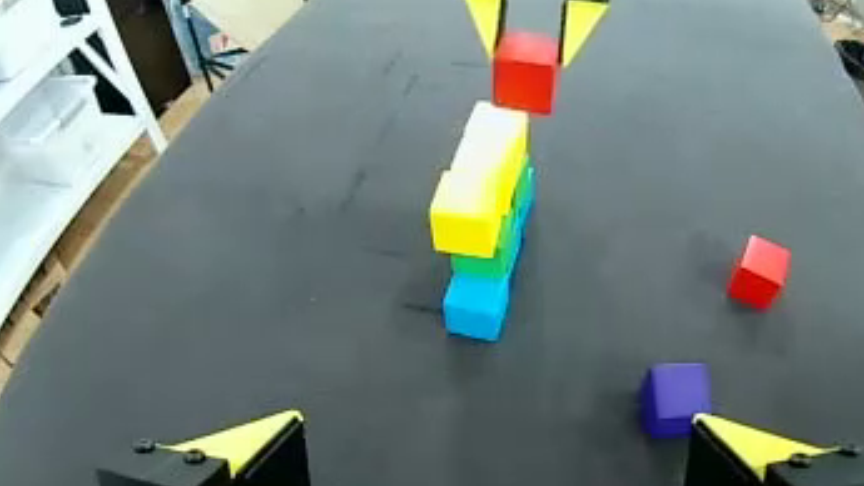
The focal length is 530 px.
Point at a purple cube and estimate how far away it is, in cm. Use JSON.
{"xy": [674, 394], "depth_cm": 24.7}
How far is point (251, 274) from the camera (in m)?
0.335
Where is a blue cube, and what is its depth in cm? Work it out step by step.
Position in the image: (479, 299)
Edge pixels: (444, 305), (506, 308)
Size in the image = √((506 − 444)² + (308 − 305)²) = 62 px
True size ≈ 3.4 cm
Distance from the camera = focal length × true size / size in the image = 530 × 3.4 / 62 = 29.1 cm
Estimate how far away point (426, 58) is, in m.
0.508
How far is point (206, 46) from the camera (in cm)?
136.8
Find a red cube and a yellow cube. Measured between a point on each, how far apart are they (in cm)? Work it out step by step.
Red cube: pixel (529, 56), depth ≈ 24.6 cm
Yellow cube: pixel (462, 211), depth ≈ 24.9 cm
Difference in the image plane ≈ 8.2 cm
Depth difference = 24.9 − 24.6 = 0.3 cm
Straight-line distance = √(difference in the image plane² + depth difference²) = √(8.2² + 0.3²) = 8.2 cm
